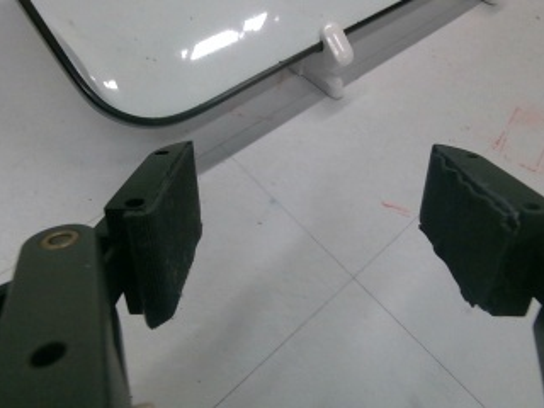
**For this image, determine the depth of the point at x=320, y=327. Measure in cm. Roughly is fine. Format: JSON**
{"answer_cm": 14}

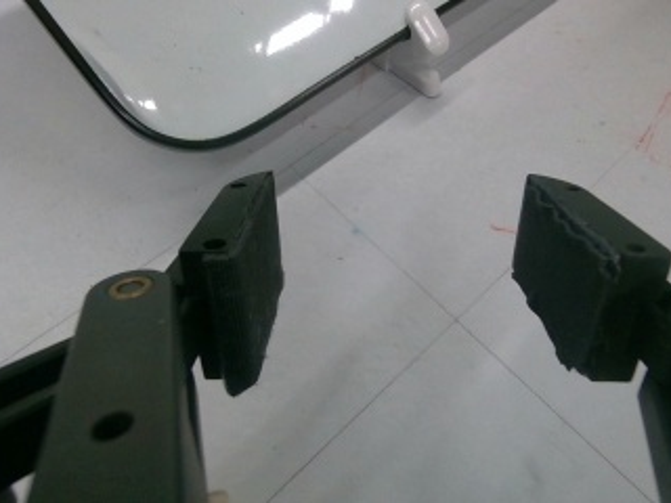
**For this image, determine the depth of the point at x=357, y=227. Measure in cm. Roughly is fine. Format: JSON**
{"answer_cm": 17}

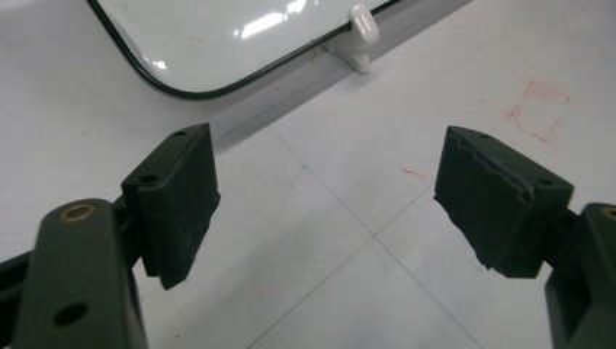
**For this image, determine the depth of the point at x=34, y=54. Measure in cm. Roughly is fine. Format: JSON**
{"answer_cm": 20}

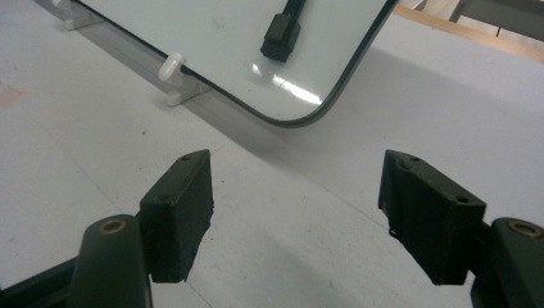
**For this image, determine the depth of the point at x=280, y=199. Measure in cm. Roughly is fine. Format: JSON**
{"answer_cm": 17}

